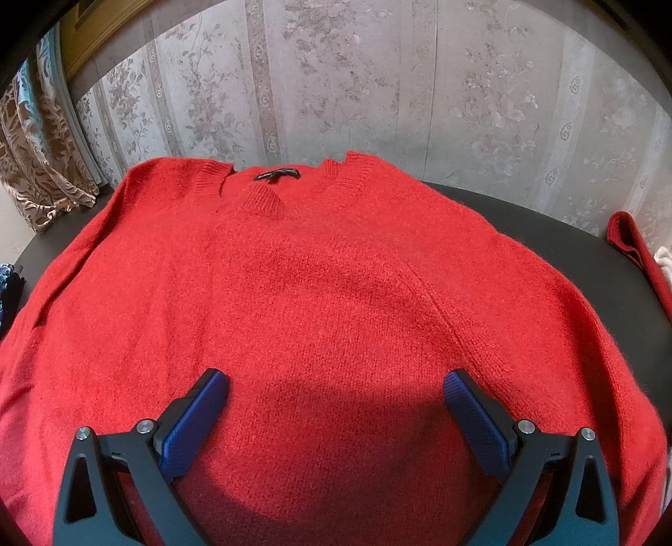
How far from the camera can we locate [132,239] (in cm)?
17.4

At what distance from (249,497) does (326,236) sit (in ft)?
0.447

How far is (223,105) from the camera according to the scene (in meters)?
0.252

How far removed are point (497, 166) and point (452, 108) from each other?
3.55 inches

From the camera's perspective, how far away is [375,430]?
97 mm

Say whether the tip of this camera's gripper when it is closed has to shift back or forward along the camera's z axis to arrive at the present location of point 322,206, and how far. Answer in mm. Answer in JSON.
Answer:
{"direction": "forward", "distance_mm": 57}

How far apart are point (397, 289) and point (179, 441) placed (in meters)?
0.117

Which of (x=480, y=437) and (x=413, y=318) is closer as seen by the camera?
(x=480, y=437)

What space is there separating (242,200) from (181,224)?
56 millimetres

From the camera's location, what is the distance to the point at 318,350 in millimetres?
116

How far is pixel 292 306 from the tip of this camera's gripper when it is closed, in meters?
0.036

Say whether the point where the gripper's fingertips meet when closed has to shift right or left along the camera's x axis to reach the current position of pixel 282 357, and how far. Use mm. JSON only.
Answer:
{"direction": "left", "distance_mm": 25}

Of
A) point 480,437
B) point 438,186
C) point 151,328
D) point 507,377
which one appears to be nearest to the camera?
point 480,437

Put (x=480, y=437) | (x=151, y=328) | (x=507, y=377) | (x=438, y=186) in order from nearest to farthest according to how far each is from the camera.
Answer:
(x=480, y=437)
(x=507, y=377)
(x=151, y=328)
(x=438, y=186)

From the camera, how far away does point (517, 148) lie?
0.210 metres

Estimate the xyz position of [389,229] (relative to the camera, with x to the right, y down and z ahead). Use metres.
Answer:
(0.037, -0.041, 0.165)

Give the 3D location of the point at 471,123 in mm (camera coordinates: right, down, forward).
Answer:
(152, -186, 212)

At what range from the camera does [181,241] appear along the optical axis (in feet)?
0.541

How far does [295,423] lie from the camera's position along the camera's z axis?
0.098 m

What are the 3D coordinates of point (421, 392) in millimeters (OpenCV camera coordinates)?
(40, 47, 107)

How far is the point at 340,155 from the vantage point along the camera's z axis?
0.939ft

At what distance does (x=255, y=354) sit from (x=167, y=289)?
0.271 feet

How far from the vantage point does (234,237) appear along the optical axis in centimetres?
15.4

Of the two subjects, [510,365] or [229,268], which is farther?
[229,268]

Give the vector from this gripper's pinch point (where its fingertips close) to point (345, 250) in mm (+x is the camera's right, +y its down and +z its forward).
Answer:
(5, -58, 7)

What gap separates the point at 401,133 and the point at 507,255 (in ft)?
0.603

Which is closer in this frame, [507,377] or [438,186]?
[507,377]
